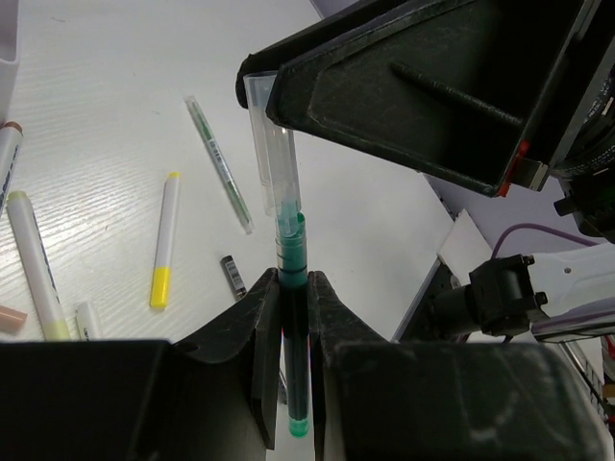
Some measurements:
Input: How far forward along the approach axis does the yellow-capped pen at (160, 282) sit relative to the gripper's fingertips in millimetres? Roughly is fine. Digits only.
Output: 75
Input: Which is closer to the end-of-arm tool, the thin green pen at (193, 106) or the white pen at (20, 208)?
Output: white pen
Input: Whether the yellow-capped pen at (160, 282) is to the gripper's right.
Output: nope
